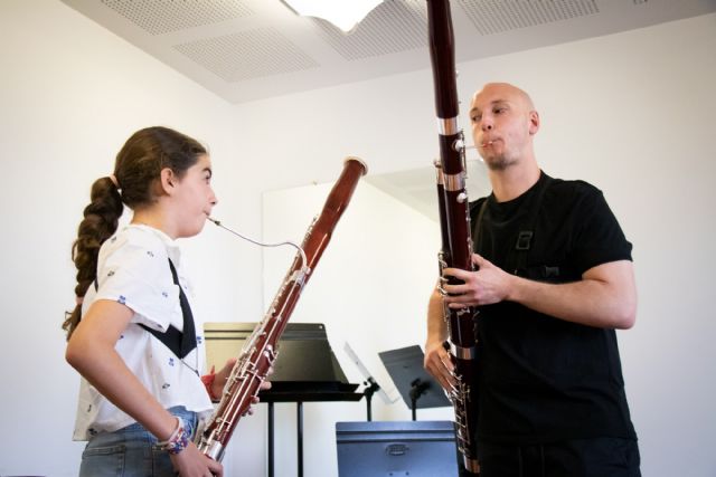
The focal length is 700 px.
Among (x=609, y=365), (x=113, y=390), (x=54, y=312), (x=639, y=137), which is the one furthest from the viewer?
(x=639, y=137)

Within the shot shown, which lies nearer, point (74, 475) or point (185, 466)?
point (185, 466)

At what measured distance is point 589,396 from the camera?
143 cm

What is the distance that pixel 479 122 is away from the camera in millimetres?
1823

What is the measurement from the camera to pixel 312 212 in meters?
4.30

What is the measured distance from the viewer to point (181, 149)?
1.64 m

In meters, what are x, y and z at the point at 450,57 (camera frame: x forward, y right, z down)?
(1.42, 0.19, -0.37)

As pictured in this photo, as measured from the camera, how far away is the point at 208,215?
166cm

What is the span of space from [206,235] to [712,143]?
280 centimetres

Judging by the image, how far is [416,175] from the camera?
4.07 m

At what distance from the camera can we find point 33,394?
290 cm

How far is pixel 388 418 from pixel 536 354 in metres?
2.42

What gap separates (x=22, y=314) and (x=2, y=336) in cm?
13

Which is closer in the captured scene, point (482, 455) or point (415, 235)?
point (482, 455)

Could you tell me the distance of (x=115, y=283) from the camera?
1317 mm

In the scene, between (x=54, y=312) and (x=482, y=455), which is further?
(x=54, y=312)

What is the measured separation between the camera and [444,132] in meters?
1.50

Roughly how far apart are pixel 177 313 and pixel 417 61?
300cm

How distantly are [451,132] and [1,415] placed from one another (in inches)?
88.1

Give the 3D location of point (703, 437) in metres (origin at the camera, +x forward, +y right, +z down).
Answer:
(3.35, 1.66, 0.96)

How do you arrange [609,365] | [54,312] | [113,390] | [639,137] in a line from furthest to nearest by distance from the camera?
[639,137], [54,312], [609,365], [113,390]

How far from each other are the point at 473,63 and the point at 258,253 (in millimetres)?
1754

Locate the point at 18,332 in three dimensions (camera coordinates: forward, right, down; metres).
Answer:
(2.88, -1.40, 0.39)
